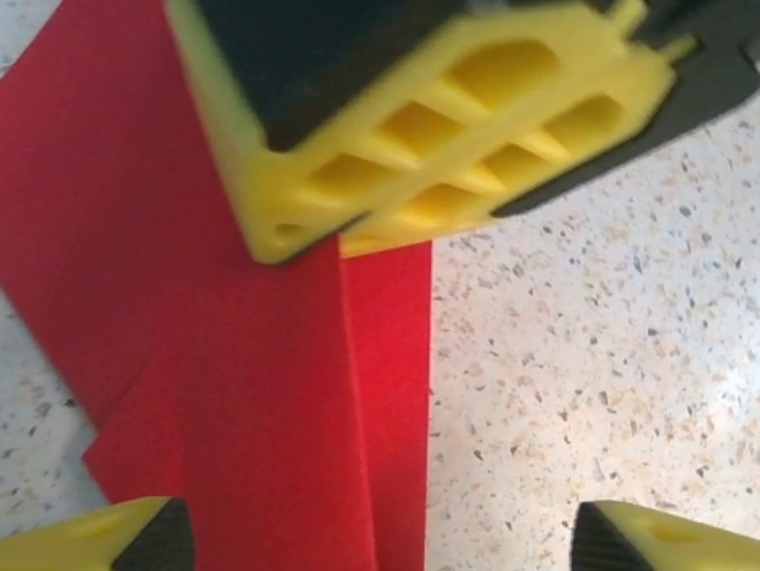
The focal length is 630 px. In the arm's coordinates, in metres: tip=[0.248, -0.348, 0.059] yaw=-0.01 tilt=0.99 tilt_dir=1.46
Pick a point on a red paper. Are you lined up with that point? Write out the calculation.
Red paper: at (248, 390)
Where the gripper would land if lowered straight down: (369, 546)
Gap right in the picture: about -0.022 m
Gap up in the picture: about 0.025 m
Picture right, in the arm's axes = (cos(yaw), sin(yaw)) = (cos(-0.01), sin(-0.01)) = (1.000, -0.010)
Picture up, in the arm's axes = (-sin(yaw), cos(yaw)) = (0.010, 1.000)
Move = gap right * picture right + gap up * picture up = -0.022 * (1.000, -0.010) + 0.025 * (0.010, 1.000) = (-0.022, 0.025) m
Target = tip + move = (0.248, -0.348) + (-0.022, 0.025) = (0.226, -0.323) m
Distance to move = sqrt((-0.022)^2 + 0.025^2) = 0.033 m
Lined up (within 0.02 m)? 0.033 >= 0.02, so no
